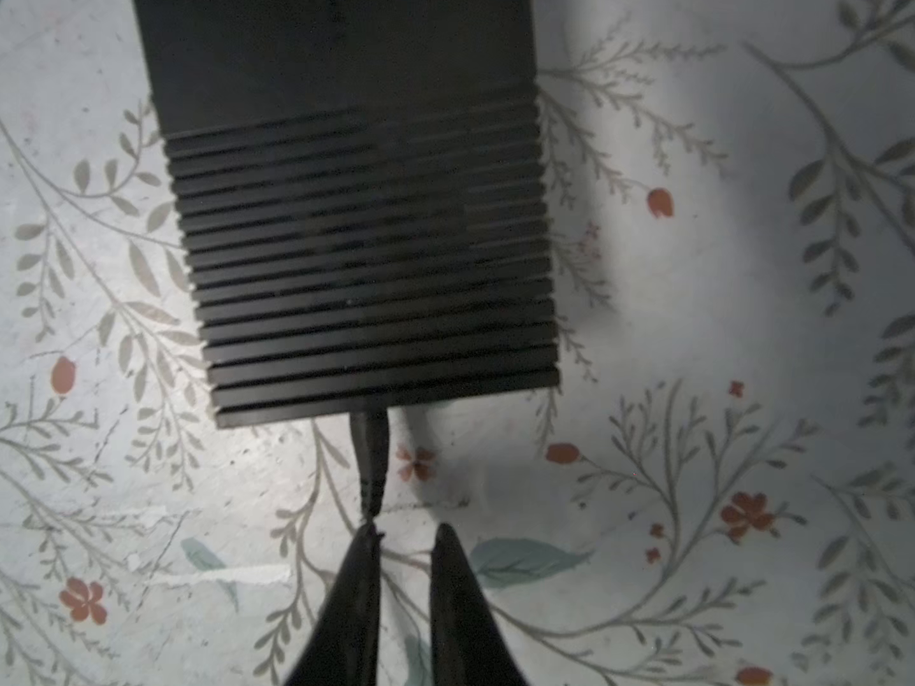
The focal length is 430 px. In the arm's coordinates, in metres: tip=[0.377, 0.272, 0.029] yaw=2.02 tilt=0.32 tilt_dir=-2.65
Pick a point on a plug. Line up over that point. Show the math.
Plug: at (371, 460)
Going straight down, the gripper lands at: (401, 496)
Gap right in the image ≈ -0.006 m
Gap up in the image ≈ 0.016 m
Image right, in the arm's axes = (cos(yaw), sin(yaw)) = (cos(2.02), sin(2.02)) = (-0.434, 0.901)
Image up, in the arm's axes = (-sin(yaw), cos(yaw)) = (-0.901, -0.434)
Move = gap right * image right + gap up * image up = -0.006 * (-0.434, 0.901) + 0.016 * (-0.901, -0.434) = (-0.012, -0.012) m
New position = tip + move = (0.377, 0.272) + (-0.012, -0.012) = (0.365, 0.260) m
Distance to move = sqrt((-0.012)^2 + (-0.012)^2) = 0.017 m
Already lined up (within 0.02 m)? 0.017 < 0.02, so yes
